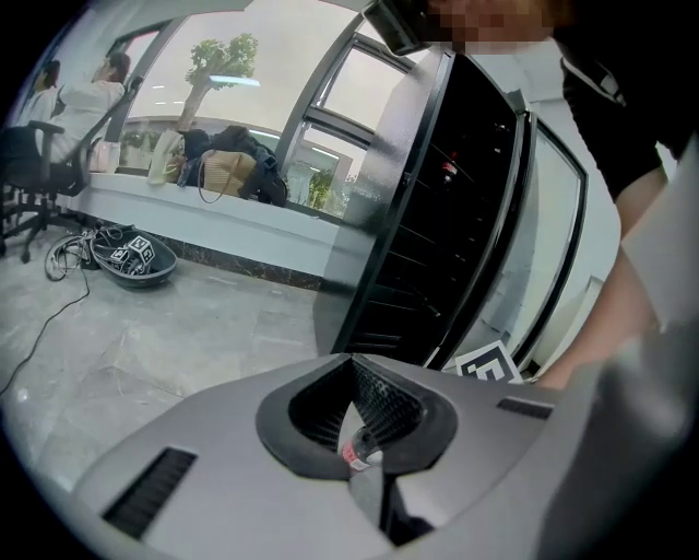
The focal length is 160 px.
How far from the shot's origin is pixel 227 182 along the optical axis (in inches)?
23.63

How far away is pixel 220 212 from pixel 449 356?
1.13 metres

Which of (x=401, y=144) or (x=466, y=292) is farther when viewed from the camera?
(x=466, y=292)

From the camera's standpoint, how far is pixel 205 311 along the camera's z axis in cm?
46.8

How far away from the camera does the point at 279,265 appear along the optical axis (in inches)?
32.30

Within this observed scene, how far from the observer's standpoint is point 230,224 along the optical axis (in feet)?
2.24

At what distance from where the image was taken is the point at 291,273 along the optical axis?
0.85 m

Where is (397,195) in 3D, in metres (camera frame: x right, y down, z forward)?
(0.088, -0.152, 0.279)

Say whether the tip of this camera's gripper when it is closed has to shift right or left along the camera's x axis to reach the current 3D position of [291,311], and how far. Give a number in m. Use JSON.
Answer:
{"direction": "left", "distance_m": 0.256}

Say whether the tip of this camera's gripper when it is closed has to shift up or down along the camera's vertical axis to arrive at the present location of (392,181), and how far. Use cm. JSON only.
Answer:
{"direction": "up", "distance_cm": 24.5}

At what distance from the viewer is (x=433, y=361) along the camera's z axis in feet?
1.68

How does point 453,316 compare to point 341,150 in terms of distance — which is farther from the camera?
point 341,150

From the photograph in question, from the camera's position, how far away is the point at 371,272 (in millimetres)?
324

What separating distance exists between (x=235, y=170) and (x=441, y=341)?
1.10m

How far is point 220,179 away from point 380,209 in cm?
77.3

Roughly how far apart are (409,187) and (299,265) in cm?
69.5

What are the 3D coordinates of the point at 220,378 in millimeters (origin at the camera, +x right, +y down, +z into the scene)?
(-314, 246, 302)

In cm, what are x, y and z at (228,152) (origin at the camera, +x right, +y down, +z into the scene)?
(-56.1, -58.4, 55.3)

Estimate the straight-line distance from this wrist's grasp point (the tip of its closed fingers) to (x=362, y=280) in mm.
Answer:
231

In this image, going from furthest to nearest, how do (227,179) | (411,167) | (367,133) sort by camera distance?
1. (367,133)
2. (227,179)
3. (411,167)

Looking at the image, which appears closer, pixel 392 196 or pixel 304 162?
pixel 392 196

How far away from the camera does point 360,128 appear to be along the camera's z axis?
866mm

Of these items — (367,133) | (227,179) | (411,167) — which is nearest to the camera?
(411,167)

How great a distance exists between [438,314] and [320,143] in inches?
45.97

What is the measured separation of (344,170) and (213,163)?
2.532ft

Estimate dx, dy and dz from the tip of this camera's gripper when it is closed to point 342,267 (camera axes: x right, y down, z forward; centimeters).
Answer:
(-2.7, -8.2, 33.9)

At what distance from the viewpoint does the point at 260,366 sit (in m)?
0.39
